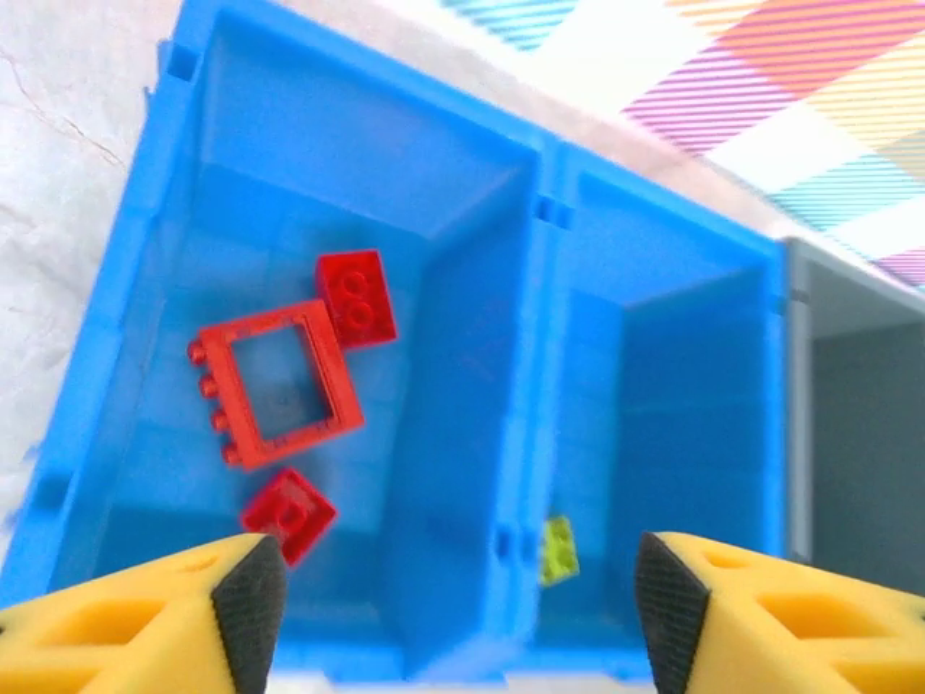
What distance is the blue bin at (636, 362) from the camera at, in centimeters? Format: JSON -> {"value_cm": 36.8}
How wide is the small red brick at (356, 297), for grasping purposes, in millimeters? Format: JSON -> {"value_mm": 32}
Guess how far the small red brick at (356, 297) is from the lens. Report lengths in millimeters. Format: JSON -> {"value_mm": 285}
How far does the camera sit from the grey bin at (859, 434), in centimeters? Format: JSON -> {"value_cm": 39.7}
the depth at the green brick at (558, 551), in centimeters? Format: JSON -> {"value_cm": 31.8}
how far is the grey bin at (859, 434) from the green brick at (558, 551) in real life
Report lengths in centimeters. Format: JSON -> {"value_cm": 24.7}
